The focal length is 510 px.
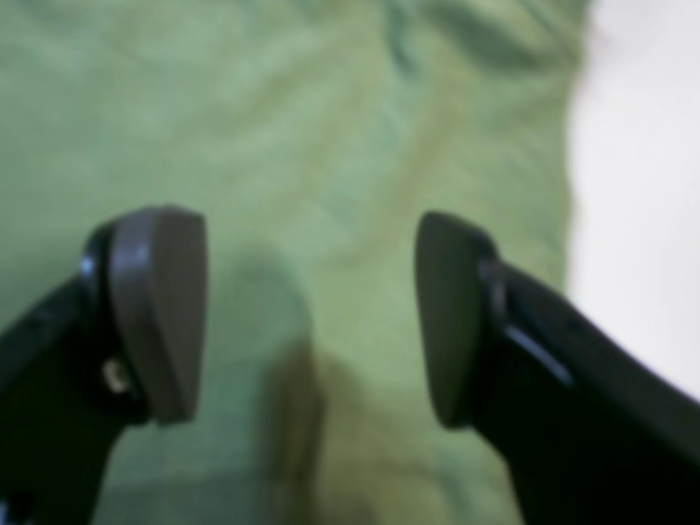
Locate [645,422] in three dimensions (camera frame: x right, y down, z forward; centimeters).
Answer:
(3.3, 1.8, 5.9)

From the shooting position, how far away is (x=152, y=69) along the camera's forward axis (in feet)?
0.549

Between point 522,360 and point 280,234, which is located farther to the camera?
point 280,234

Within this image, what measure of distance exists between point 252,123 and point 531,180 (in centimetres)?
9.6

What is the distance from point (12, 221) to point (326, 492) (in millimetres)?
120

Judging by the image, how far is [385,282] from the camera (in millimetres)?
159

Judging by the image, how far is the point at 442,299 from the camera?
0.099m

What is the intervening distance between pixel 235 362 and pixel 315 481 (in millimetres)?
40

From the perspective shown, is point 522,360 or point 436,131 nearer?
point 522,360

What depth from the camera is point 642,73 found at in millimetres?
200

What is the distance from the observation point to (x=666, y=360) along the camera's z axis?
0.166 meters

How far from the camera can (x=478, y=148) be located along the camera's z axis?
180mm

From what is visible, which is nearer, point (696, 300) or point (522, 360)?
point (522, 360)

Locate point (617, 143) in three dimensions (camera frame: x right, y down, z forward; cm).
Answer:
(9.3, -4.2, 18.9)

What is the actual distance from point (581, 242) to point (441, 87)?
71mm

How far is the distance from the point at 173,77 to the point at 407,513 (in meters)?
0.153

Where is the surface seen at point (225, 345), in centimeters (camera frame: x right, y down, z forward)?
(-3.7, 2.4, 14.5)

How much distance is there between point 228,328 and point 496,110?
0.119 meters

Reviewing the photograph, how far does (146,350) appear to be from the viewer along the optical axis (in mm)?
81

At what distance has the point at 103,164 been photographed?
155 mm

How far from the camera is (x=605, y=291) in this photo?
0.558ft
